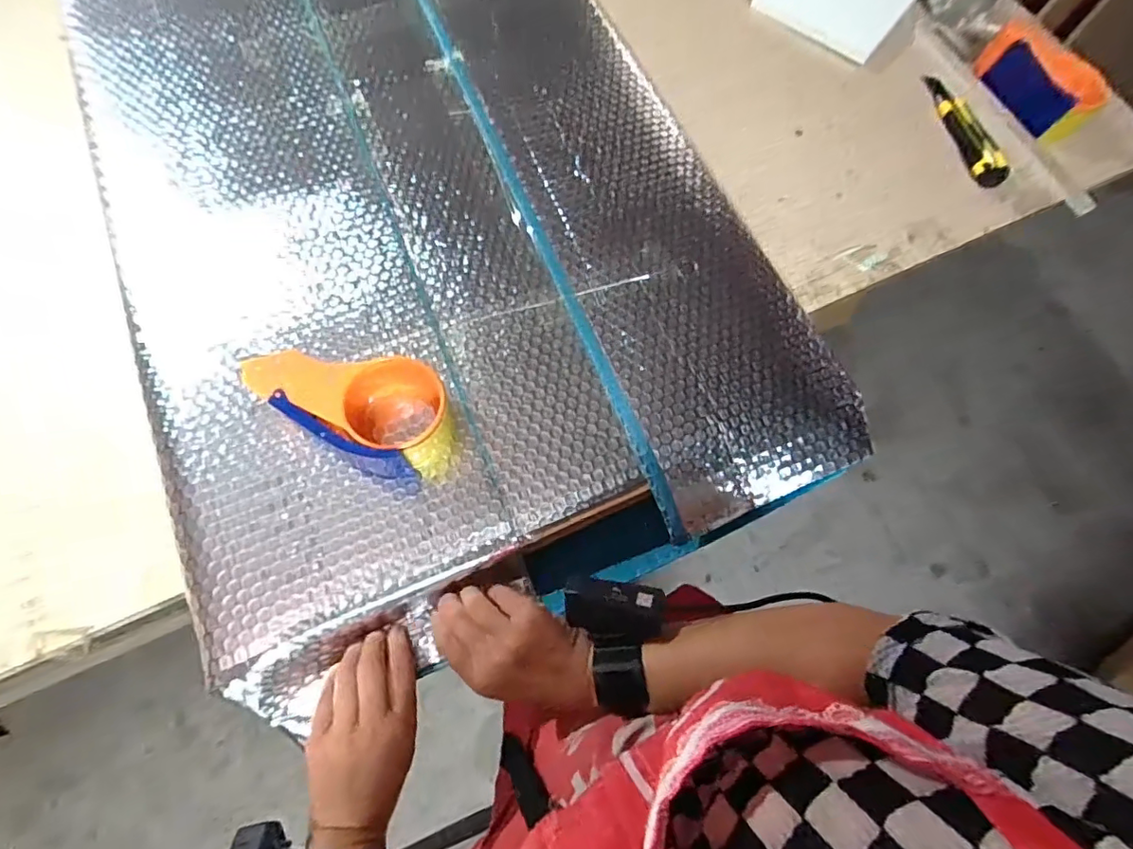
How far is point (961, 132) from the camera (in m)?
0.68
